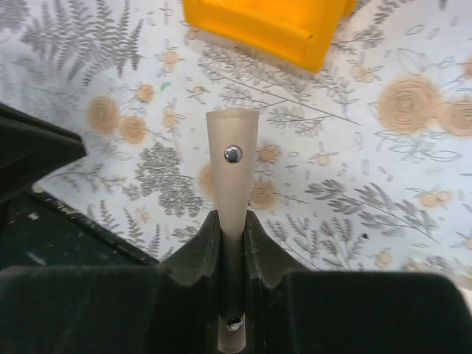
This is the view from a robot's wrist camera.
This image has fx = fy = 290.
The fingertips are 12.3 centimetres off the table.
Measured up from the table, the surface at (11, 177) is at 10.4 centimetres.
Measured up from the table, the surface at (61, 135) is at 7.5 centimetres.
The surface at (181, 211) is 0.0 centimetres above the table.
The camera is 26.2 centimetres above the table.
